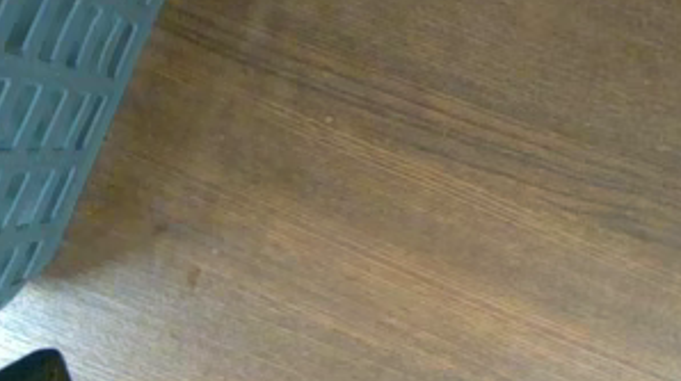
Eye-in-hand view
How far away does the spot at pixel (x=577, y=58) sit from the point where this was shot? 37.3 centimetres
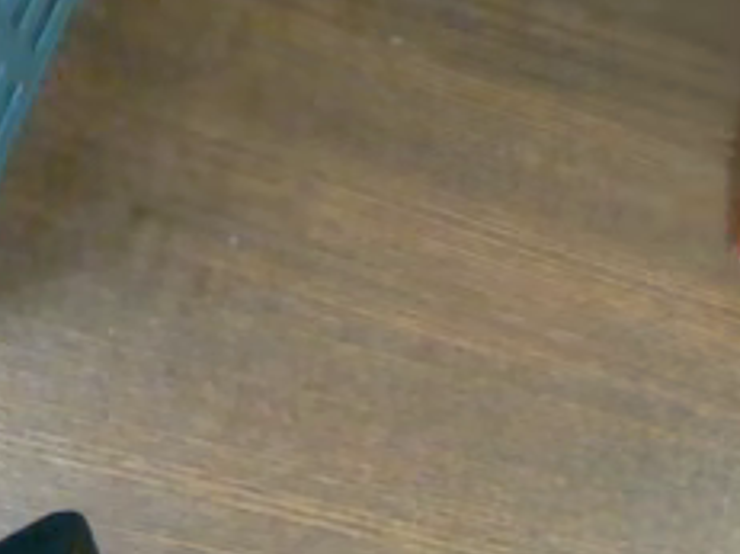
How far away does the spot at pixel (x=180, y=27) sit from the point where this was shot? 38.7 centimetres
